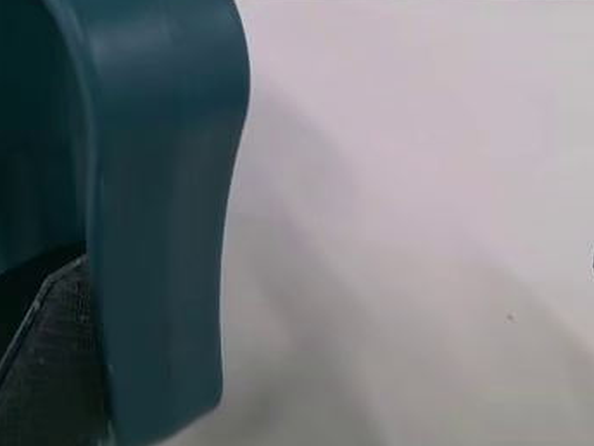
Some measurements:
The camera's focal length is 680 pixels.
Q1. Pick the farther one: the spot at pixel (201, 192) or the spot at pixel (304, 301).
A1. The spot at pixel (304, 301).

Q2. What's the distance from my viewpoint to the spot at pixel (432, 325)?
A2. 15.1 centimetres.

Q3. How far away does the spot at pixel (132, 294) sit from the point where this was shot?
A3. 7.6 centimetres.

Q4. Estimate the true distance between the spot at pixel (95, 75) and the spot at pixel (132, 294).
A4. 2.6 centimetres.

